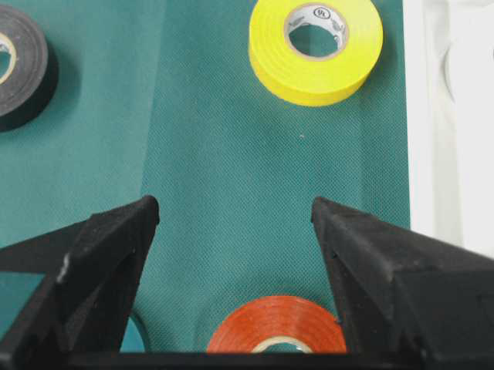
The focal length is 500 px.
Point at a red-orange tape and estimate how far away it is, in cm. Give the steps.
Pixel: (266, 320)
Endpoints: (276, 296), (276, 342)
Size in pixels = 342 − 296 = 46 px
True size ≈ 2.1 cm
Distance from the camera = focal length × true size ÷ size in pixels = 500 × 2.1 ÷ 46 = 22.8 cm
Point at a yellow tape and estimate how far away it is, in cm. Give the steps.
Pixel: (304, 80)
Endpoints: (249, 53), (380, 53)
Size in pixels = 380 − 249 = 131 px
True size ≈ 7.1 cm
Distance from the camera = focal length × true size ÷ size in pixels = 500 × 7.1 ÷ 131 = 27.1 cm
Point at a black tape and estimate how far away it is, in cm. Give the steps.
Pixel: (28, 89)
Endpoints: (28, 17), (28, 120)
Size in pixels = 120 − 17 = 103 px
True size ≈ 5.6 cm
Distance from the camera = focal length × true size ÷ size in pixels = 500 × 5.6 ÷ 103 = 27.2 cm
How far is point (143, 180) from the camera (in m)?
0.270
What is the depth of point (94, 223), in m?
0.122
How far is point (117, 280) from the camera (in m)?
0.128
